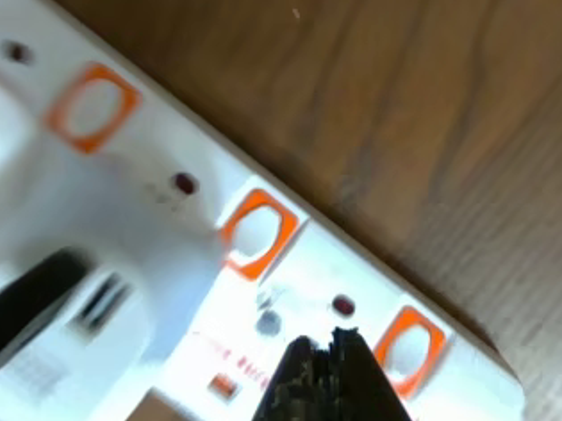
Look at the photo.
Please determine how far apart pixel column 186, row 222 and pixel column 445, row 61 are. Measure in inches.
3.7 inches

From this vantage point, how far off is pixel column 238, row 304 (inches)?
6.4 inches

Which is nearer in depth, pixel column 443, row 93 or pixel column 186, row 222?
Pixel column 186, row 222

